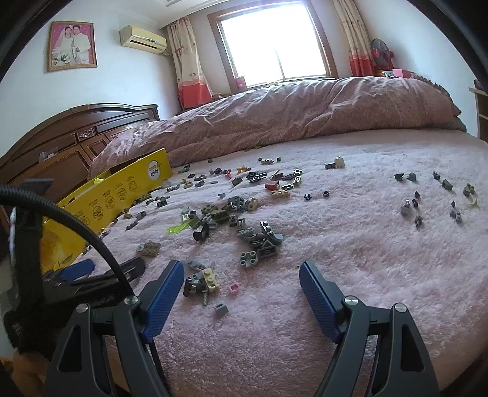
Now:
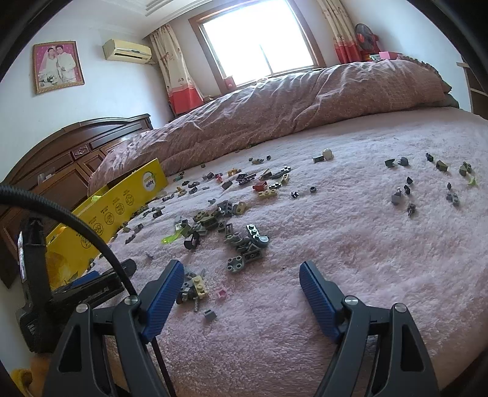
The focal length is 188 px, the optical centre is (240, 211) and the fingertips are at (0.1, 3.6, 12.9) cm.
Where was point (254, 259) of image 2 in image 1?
[269, 256]
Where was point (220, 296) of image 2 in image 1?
[232, 291]
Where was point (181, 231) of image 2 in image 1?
[188, 222]
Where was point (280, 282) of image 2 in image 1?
[295, 279]
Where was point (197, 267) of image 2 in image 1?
[206, 259]
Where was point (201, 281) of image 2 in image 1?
[211, 274]
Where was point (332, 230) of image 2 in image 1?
[345, 234]
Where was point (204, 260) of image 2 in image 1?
[214, 253]
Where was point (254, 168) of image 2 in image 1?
[264, 167]
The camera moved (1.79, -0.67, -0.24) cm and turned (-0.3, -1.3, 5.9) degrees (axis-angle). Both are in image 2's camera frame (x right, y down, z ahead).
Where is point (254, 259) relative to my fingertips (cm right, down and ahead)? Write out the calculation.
Same point in image 1: (269, 256)
Lens distortion: small
Corrected for the turn = (269, 256) rotated by (0.3, 1.3, -5.9) degrees = (278, 252)
Disparity in x = 278 - 254 = 24 px
Pixels from centre = 278 - 240 = 38 px
Depth = (focal length * move right - pixels from centre * move ahead) / disparity = (188 * 1.79 - 38 * (-0.24)) / 24 = (336.52 - (-9.12)) / 24 = 345.64 / 24 = 14.4 cm
Right of the camera = (x - centre x) * depth / focal length = (254 - 240) * 14.4 / 188 = 1.1 cm
Down from the camera = (y - centre y) * depth / focal length = (259 - 211) * 14.4 / 188 = 3.7 cm
Offset = (right, down, depth) - fingertips = (1.1, 3.7, 14.4) - (0.1, 3.6, 12.9) = (1.0, 0.1, 1.5) cm
Would the fingertips close on that exact spot? maybe
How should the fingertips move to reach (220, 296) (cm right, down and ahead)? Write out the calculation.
Same point in image 1: (232, 291)
Lens distortion: too large to triangulate
Depth by eye ~ 12.9 cm
Right of the camera ~ -1.5 cm
Down from the camera ~ 6.4 cm
Offset = (right, down, depth) - fingertips = (-1.5, 6.4, 12.9) - (0.1, 3.6, 12.9) = (-1.6, 2.8, 0.0) cm
Would the fingertips close on that exact spot? no
